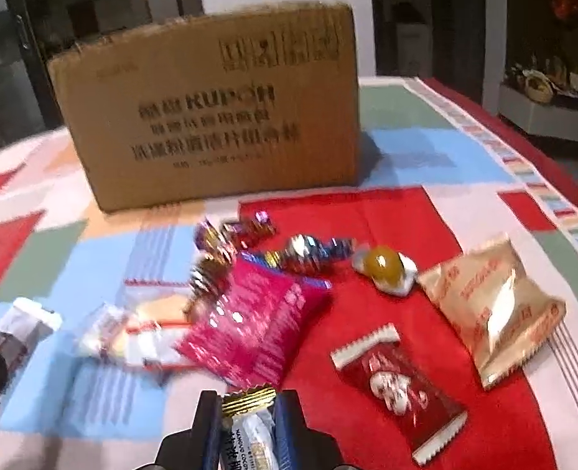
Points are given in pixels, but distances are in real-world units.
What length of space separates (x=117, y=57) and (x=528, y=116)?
227.6 cm

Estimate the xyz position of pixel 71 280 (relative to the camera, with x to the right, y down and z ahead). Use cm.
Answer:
(-16.2, 3.0, 25.4)

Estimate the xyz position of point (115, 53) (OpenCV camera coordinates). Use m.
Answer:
(-0.120, -0.137, 0.238)

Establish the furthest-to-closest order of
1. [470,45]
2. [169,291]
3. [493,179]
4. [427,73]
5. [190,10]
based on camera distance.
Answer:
[427,73], [470,45], [190,10], [493,179], [169,291]

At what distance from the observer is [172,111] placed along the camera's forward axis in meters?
0.271

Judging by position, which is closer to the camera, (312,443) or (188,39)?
(312,443)

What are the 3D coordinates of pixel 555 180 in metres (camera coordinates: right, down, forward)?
(0.275, -0.068, 0.325)

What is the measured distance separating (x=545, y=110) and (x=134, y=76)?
2.286 metres

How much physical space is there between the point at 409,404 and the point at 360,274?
0.335ft

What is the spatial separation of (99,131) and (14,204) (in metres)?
0.223

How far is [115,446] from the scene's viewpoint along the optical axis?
0.490 ft

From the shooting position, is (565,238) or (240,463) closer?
(240,463)

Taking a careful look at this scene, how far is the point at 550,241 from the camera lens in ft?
0.824

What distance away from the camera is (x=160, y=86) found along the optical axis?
25.7cm

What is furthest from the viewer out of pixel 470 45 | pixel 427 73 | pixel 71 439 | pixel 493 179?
pixel 427 73

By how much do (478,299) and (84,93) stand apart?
0.297m

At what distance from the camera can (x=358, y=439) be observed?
0.490 ft

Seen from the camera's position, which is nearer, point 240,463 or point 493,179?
point 240,463

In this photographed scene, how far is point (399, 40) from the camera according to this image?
3.025 m

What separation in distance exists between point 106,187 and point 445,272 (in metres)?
0.274

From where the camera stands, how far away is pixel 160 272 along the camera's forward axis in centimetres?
25.3

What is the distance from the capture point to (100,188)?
307mm

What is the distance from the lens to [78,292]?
0.242 meters
